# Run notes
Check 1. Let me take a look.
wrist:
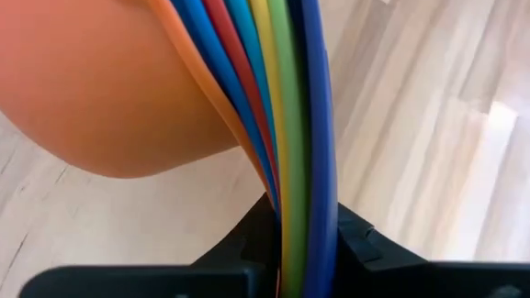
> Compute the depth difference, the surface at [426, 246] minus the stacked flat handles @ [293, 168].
about 12.0 cm
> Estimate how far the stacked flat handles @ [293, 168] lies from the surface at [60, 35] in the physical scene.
about 5.5 cm
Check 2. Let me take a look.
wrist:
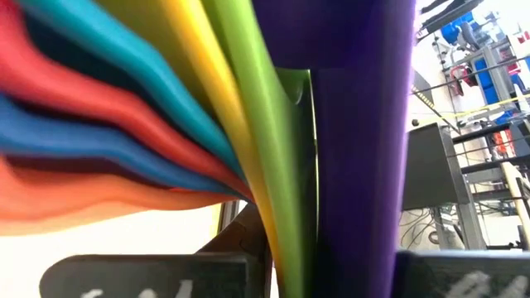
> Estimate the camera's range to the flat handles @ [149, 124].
about 7.1 cm
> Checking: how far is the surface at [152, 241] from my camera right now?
about 32.0 cm
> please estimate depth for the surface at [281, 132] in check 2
about 6.1 cm
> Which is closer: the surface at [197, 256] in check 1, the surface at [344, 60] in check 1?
the surface at [197, 256] in check 1
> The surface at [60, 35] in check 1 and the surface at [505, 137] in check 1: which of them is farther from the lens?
the surface at [505, 137] in check 1
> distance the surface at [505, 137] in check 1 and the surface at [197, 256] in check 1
about 21.6 cm
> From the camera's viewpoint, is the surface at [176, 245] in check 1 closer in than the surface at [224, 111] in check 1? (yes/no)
no
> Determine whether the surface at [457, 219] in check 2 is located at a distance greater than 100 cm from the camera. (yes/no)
yes
